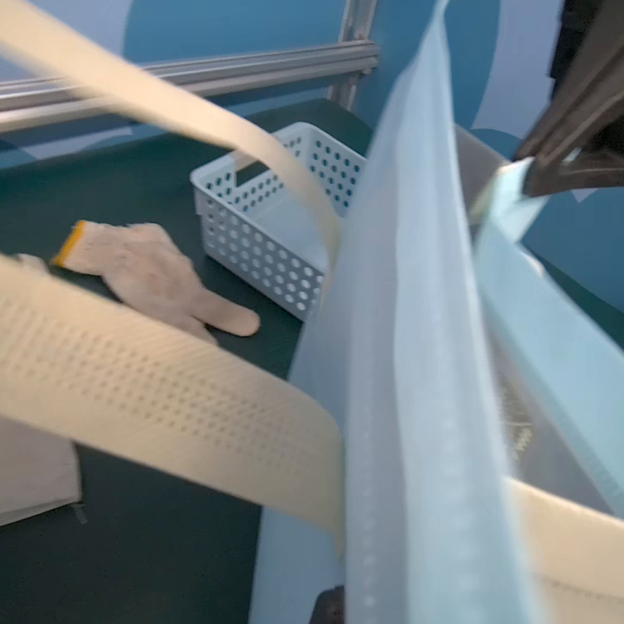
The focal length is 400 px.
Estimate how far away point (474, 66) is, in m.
0.638
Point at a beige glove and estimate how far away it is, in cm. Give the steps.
Location: (133, 255)
Edges: (75, 226), (257, 329)
Apparent size = √((257 - 75)² + (329 - 226)²) = 209 px
Actual size ≈ 20.1 cm
Depth = focal length · actual size / apparent size = 400 · 20.1 / 209 = 38.5 cm
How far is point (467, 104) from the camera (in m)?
0.669
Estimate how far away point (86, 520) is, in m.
0.280
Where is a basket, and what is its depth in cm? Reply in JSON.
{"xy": [257, 228], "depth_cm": 38.0}
